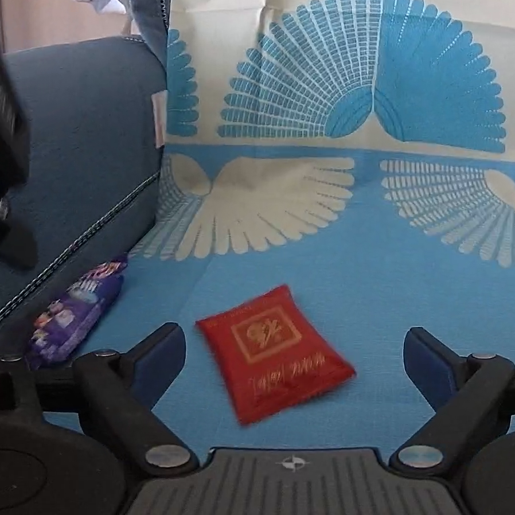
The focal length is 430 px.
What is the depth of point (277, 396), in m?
0.178
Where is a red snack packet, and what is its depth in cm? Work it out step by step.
Pixel: (276, 352)
Opposite edges: (221, 375), (318, 332)
Span in pixels = √((318 - 221)² + (375 - 332)²) = 106 px
Physical span ≈ 5.1 cm
Depth = focal length × physical span / span in pixels = 430 × 5.1 / 106 = 20.7 cm
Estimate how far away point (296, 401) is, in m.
0.178
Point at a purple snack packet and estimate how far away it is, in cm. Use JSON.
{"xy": [81, 312], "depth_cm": 22.0}
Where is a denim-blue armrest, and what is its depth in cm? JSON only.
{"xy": [81, 117], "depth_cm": 26.1}
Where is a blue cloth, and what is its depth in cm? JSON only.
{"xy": [357, 283], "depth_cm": 26.6}
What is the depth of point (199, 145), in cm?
40.1
